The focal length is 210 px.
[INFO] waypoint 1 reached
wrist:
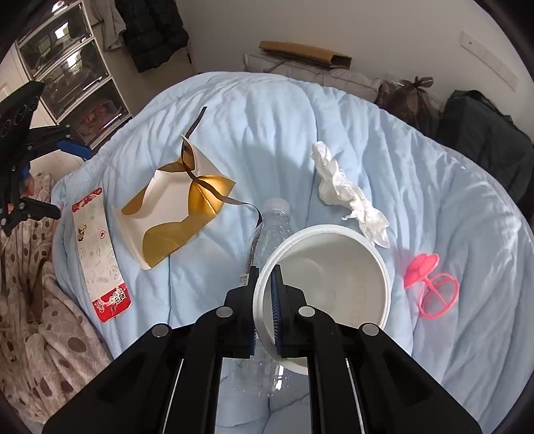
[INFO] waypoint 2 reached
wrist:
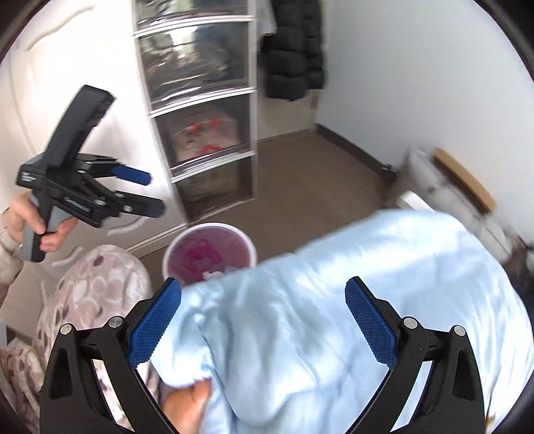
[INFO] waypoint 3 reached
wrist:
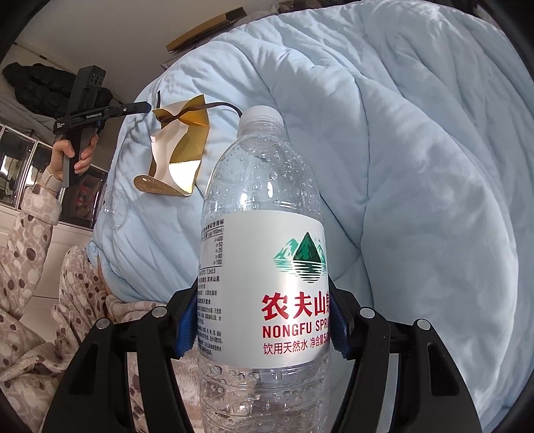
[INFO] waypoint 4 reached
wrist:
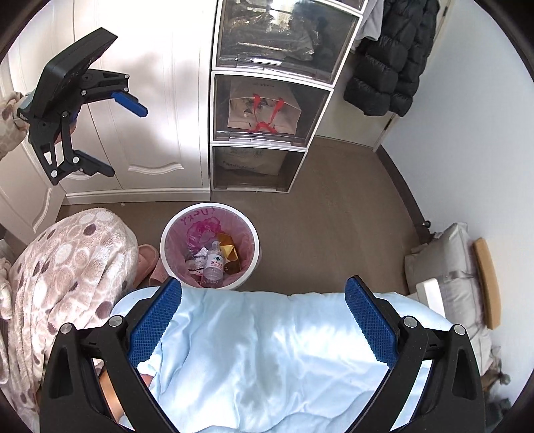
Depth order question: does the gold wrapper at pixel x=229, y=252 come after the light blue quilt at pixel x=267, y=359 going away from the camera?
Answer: Yes.
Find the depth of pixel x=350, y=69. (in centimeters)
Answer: 80.6
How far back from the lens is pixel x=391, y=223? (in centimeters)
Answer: 104.9
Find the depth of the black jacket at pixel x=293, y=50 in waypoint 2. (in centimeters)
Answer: 78.0
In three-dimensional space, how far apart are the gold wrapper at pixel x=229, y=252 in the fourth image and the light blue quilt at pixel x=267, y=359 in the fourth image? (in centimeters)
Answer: 43.4
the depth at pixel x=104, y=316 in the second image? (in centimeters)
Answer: 16.0
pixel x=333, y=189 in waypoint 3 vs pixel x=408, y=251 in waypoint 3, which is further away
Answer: pixel x=333, y=189 in waypoint 3
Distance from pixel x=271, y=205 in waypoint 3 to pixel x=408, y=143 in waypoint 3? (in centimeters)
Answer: 13.5
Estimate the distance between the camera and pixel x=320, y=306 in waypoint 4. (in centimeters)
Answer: 28.4
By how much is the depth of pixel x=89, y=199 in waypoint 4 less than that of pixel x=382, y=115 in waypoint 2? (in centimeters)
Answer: 24.6
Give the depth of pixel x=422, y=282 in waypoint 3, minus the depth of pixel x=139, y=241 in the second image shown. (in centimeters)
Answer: -66.3
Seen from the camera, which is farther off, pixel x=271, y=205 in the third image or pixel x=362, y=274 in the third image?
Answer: pixel x=362, y=274 in the third image
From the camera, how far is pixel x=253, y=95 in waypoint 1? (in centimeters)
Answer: 28.2
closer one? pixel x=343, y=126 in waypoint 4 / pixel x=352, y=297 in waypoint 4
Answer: pixel x=352, y=297 in waypoint 4
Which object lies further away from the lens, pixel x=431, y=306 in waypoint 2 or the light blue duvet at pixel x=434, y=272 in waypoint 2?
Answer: light blue duvet at pixel x=434, y=272 in waypoint 2
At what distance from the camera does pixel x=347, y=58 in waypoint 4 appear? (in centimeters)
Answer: 73.9
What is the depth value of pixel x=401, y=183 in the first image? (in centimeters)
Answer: 24.1
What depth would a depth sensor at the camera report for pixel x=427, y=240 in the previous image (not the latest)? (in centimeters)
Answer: 11.5
